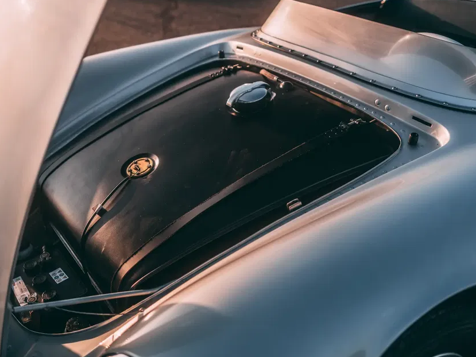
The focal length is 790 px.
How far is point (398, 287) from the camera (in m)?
1.367
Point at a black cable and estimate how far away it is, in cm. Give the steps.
Location: (92, 216)
Edge pixels: (80, 260), (126, 176)
Span in pixels = √((126 − 80)² + (260 − 176)²) = 96 px
Physical span ≈ 19.9 cm
Depth = focal length × physical span / span in pixels = 790 × 19.9 / 96 = 163.8 cm
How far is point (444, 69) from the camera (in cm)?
184.8
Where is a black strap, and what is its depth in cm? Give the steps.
Location: (229, 191)
Edge pixels: (111, 283), (359, 119)
Span in pixels = √((359 − 111)² + (283 − 119)²) = 297 px
Physical span ≈ 61.9 cm
Depth = focal length × physical span / span in pixels = 790 × 61.9 / 297 = 164.6 cm
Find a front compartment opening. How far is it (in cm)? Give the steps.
Location: (182, 186)
Edge pixels: (14, 276), (343, 103)
Span in pixels = √((343 − 14)² + (276 − 103)²) = 372 px
Physical span ≈ 80.4 cm
Depth = focal length × physical span / span in pixels = 790 × 80.4 / 372 = 170.7 cm
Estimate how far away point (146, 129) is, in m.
1.898
